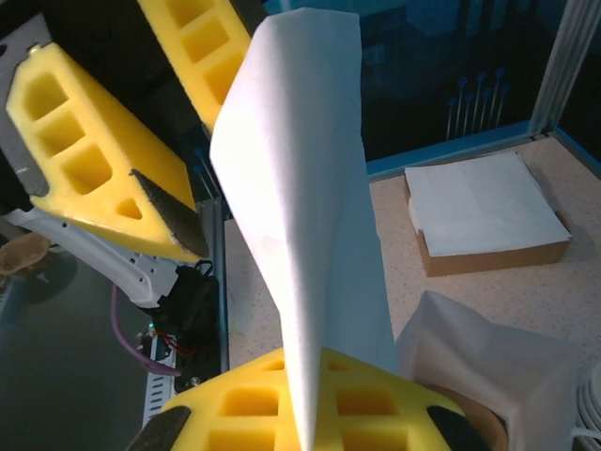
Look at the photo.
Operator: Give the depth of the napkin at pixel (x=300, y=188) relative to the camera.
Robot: 6.5 centimetres
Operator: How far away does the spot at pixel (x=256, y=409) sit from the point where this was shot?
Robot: 7.2 centimetres
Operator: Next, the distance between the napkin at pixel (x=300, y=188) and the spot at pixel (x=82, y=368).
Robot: 70.7 centimetres
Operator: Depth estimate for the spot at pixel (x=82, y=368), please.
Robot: 61.5 centimetres
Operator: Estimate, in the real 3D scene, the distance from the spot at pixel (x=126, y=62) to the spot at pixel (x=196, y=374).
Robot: 52.8 centimetres
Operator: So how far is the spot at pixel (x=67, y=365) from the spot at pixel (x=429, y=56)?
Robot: 84.2 centimetres
